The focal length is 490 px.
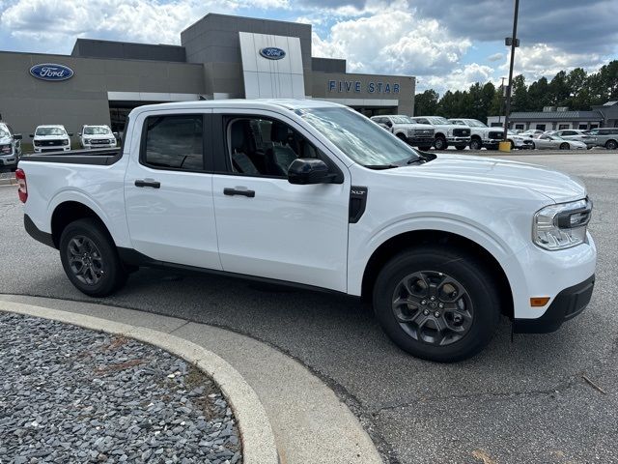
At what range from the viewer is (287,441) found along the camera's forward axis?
267 cm

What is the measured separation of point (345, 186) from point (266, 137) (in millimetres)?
981

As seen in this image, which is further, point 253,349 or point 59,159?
point 59,159

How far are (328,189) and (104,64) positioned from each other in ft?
131

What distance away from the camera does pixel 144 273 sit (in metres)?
5.79

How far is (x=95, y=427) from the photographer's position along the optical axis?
8.73 feet

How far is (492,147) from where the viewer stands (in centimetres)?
2872

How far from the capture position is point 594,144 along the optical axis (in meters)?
37.1

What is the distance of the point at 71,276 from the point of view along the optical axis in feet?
16.5

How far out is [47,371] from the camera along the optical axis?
3.29m

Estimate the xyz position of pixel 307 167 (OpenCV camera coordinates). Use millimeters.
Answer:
(-10, -441, 3363)

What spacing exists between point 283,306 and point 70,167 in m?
2.52

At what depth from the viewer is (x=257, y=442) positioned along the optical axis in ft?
8.14

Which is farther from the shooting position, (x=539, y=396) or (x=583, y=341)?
(x=583, y=341)

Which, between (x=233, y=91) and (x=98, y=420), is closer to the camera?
(x=98, y=420)

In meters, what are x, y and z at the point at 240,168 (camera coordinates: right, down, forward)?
(-0.56, -0.52, 4.04)

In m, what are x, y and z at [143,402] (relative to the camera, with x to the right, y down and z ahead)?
(-0.98, 1.01, 2.89)

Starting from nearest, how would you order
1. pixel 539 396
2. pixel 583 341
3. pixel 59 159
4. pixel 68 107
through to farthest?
pixel 539 396, pixel 583 341, pixel 59 159, pixel 68 107

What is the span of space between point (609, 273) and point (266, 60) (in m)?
39.6

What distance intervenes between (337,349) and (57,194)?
3.24m

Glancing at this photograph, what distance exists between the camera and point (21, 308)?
440 cm

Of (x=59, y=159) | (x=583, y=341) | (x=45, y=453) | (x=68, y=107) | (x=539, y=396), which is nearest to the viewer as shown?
(x=45, y=453)

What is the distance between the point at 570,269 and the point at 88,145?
25.8 meters
